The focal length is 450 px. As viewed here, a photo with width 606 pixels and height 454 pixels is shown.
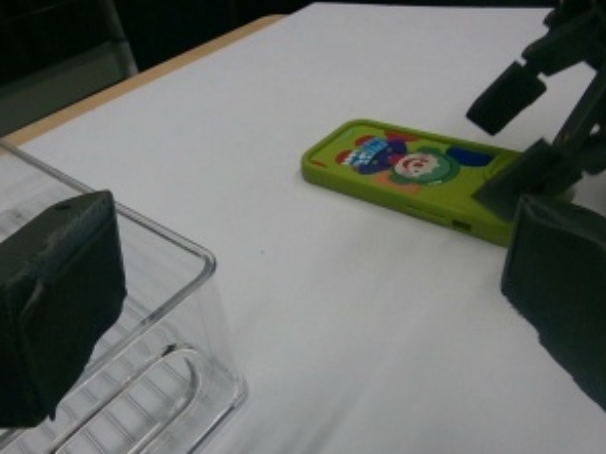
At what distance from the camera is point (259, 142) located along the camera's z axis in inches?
14.18

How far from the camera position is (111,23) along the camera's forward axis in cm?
163.2

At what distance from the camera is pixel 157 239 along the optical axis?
0.536 feet

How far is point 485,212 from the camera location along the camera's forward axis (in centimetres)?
24.5

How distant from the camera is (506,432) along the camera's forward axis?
0.16 m

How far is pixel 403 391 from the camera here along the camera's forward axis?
0.18 m

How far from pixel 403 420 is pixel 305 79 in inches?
14.29

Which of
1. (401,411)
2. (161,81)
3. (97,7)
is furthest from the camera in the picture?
(97,7)

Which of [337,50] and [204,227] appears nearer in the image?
[204,227]

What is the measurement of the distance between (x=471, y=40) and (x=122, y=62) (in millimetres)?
1603

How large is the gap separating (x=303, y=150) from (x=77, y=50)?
68.55 inches

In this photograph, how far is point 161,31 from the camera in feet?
7.53

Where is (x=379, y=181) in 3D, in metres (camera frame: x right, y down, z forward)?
(0.046, -0.028, 0.278)

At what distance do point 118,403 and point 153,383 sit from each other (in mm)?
16

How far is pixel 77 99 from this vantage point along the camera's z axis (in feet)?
5.56

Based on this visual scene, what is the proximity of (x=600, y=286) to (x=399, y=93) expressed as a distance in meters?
0.35

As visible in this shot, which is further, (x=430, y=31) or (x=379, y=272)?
(x=430, y=31)

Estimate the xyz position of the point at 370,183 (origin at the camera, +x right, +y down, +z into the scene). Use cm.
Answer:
(4.1, -2.6, 27.7)

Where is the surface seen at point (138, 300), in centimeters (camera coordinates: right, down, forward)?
(-8.5, 3.8, 22.5)

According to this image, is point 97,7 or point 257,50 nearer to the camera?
point 257,50

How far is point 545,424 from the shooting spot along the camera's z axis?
0.540ft

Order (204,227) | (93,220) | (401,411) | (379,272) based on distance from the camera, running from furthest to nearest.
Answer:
(204,227)
(379,272)
(401,411)
(93,220)
